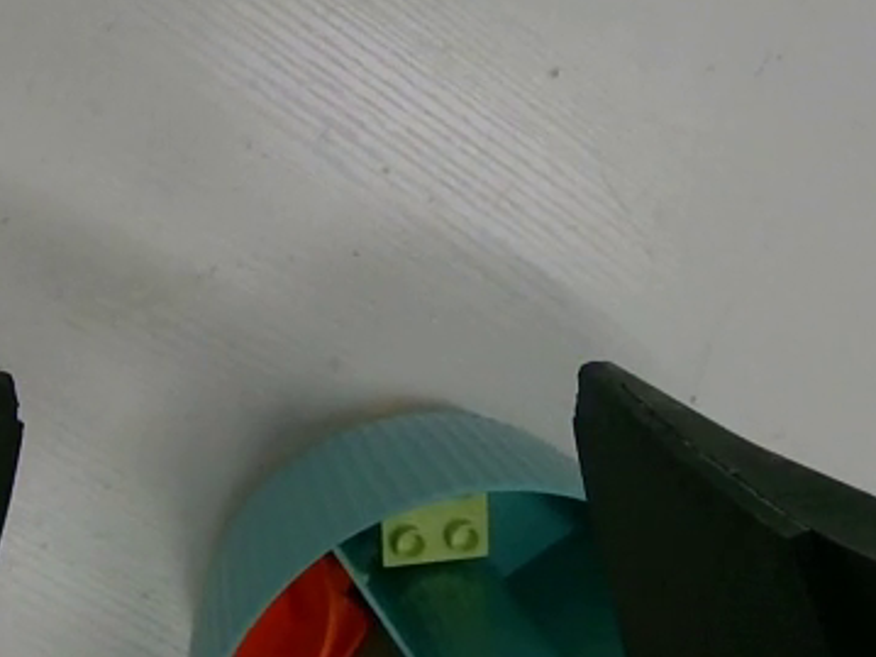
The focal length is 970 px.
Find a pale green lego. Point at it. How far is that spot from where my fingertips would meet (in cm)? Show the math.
Where the fingertips would meet: at (295, 388), depth ~ 14.9 cm
Pale green lego: at (447, 531), depth ~ 27.8 cm
Forward = object depth - fingertip depth = 27.8 - 14.9 = 12.9 cm
Right of the fingertips ~ 3.9 cm
Down from the fingertips ~ 5.8 cm
Total distance = sqrt(forward**2 + right**2 + down**2) = sqrt(12.9**2 + 3.9**2 + 5.8**2) = 14.7 cm
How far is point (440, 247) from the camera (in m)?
0.317
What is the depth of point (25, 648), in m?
0.313
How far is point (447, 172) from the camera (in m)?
0.314
